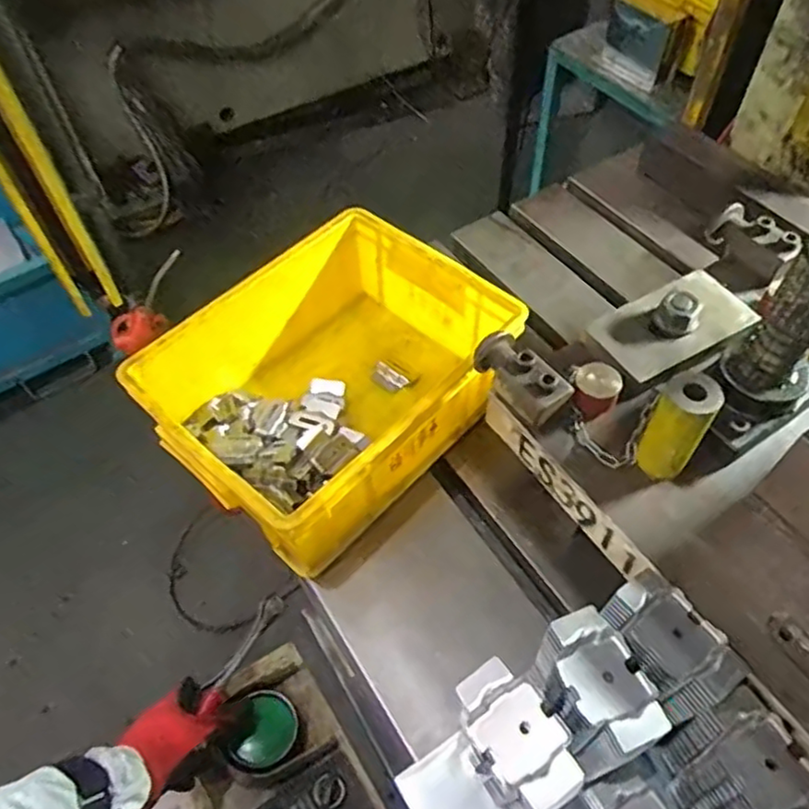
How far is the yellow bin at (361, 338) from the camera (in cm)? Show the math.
Edge pixels: (215, 501), (457, 262)
Real size ≈ 36.4 cm
Size in pixels = √((457 − 215)² + (501 − 262)²) = 340 px
Focal length ≈ 660 px
Distance = focal length × real size / size in pixels = 660 × 36.4 / 340 = 70.7 cm
